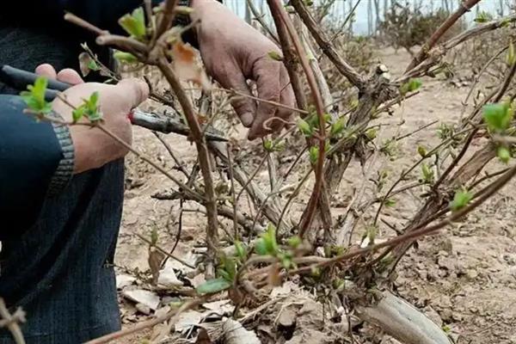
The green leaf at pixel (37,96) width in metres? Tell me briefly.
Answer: In reality, the green leaf at pixel (37,96) is 0.02 metres wide.
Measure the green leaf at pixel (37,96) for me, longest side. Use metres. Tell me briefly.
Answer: End to end, the green leaf at pixel (37,96) spans about 0.03 metres.
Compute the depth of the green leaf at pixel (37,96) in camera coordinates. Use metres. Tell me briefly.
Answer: From the viewpoint of this photo, the green leaf at pixel (37,96) is 1.17 metres away.
